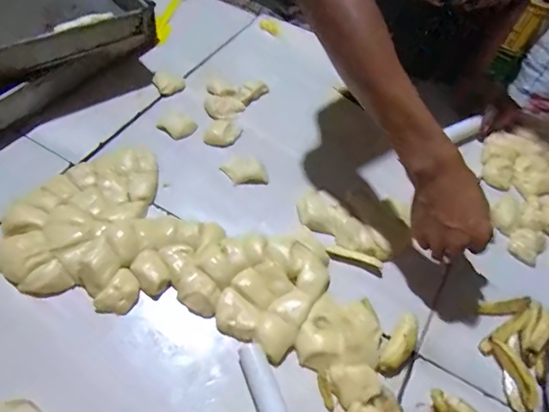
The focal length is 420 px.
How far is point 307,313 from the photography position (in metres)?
0.477

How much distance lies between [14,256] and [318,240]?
0.357 m

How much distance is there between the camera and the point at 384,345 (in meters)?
0.468

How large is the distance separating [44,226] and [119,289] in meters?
0.129

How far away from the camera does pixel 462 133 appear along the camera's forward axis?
2.174 ft

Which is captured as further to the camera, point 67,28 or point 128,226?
point 67,28

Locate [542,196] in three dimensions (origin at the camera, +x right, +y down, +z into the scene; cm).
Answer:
(38.6, -1.4, 62.4)

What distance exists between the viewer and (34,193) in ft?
1.690

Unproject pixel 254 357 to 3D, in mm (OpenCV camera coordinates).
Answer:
(-22, 158, 444)

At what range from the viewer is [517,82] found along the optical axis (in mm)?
2163

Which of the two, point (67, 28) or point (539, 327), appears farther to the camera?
point (67, 28)

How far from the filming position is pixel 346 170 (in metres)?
0.607

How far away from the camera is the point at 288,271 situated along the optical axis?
0.502m

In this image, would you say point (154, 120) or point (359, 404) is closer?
point (359, 404)

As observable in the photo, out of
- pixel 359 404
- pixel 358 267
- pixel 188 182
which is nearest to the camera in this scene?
pixel 359 404

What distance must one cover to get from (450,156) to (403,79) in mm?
96

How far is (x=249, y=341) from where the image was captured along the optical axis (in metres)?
0.454

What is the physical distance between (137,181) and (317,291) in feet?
0.902

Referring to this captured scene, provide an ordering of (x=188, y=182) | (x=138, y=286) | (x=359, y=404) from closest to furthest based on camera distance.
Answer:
1. (x=359, y=404)
2. (x=138, y=286)
3. (x=188, y=182)

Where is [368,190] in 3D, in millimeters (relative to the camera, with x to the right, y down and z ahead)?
(131, -21, 592)

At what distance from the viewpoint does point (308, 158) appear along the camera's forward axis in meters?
0.628

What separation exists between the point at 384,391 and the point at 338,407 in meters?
0.051

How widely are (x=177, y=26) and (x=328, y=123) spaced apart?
36.7 centimetres
